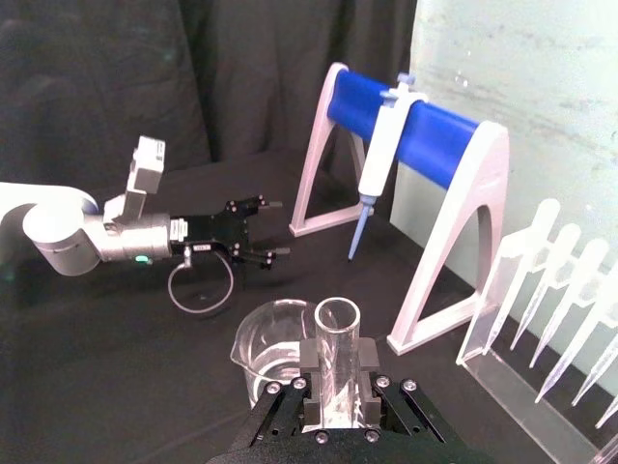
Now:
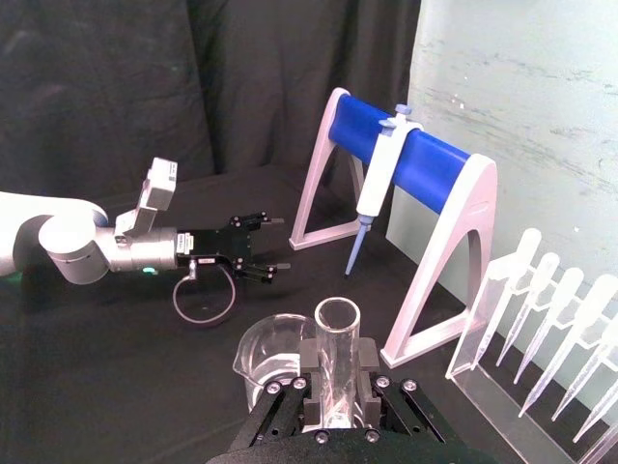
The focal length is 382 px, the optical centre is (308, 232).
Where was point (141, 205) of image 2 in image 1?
[129, 188]
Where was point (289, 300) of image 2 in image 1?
[289, 286]
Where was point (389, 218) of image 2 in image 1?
[393, 203]
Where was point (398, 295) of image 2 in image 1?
[404, 279]
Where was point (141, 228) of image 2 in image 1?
[130, 214]
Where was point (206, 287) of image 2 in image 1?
[202, 276]
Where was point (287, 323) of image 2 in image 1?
[287, 310]
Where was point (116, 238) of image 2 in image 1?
[105, 225]
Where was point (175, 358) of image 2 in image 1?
[172, 350]
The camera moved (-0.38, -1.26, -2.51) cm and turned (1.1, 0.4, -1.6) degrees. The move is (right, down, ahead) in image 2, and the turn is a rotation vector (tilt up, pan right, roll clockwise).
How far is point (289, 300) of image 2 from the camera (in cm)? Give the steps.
In image 1: (289, 286)
Lens distortion: small
Without the rotation = (289, 286) rotated by (-1.1, -0.4, 1.6) degrees = (285, 293)
Disparity in y = 293 - 300 = -7 px, too small to triangulate
Depth by eye ≈ 58.7 cm
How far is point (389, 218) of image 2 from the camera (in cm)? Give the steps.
In image 1: (393, 203)
Lens distortion: small
Without the rotation = (393, 203) rotated by (-1.1, -0.4, 1.6) degrees = (391, 213)
Disparity in y = 213 - 218 = -5 px, too small to triangulate
Depth by eye ≈ 115.8 cm
